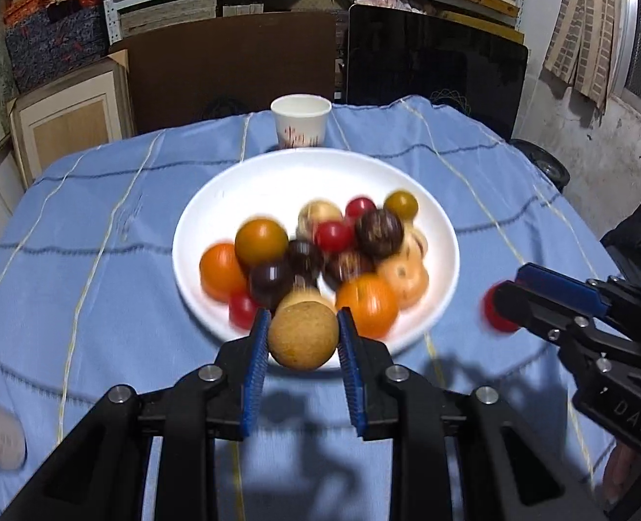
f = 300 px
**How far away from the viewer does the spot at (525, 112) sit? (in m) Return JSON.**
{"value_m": 1.225}

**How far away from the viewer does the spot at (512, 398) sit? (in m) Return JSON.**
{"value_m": 0.195}

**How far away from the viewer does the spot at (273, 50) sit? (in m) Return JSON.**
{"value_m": 0.922}

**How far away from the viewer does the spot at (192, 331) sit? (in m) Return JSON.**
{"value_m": 0.221}

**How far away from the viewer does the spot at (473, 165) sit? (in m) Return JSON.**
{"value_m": 0.407}

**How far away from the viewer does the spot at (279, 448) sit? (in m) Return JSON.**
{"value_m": 0.172}

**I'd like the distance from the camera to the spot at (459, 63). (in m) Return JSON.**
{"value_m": 0.989}

